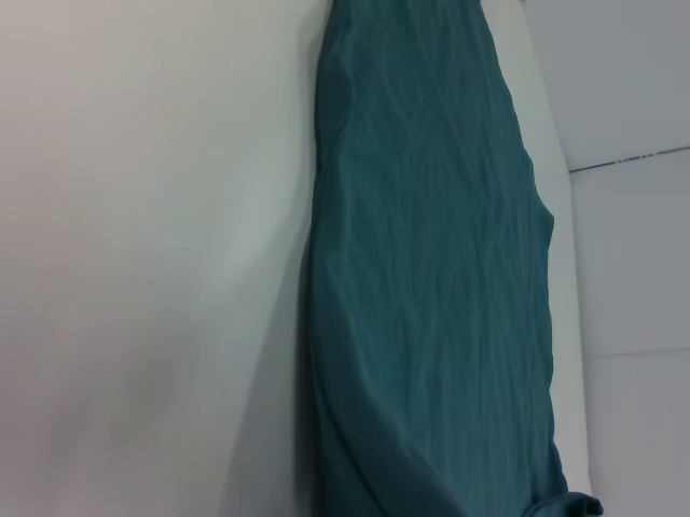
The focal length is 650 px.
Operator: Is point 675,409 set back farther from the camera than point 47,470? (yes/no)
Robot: Yes
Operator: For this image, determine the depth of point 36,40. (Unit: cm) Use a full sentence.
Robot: Seen from the camera, point 36,40 lies at a depth of 16.3 centimetres.
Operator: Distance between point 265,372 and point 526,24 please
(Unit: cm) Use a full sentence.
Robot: The segment joining point 265,372 and point 526,24 has a length of 89.7 centimetres.
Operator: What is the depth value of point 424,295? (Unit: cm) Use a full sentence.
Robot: Relative to the camera, point 424,295 sits at a depth of 38.7 centimetres.
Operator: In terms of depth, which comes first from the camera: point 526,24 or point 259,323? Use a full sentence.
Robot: Measured from the camera, the closer of point 526,24 and point 259,323 is point 259,323.
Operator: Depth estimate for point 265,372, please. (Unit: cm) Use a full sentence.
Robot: Measured from the camera, point 265,372 is 23.0 centimetres away.
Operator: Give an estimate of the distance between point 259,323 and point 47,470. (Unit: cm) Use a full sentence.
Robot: The real-world distance between point 259,323 and point 47,470 is approximately 9.4 centimetres.
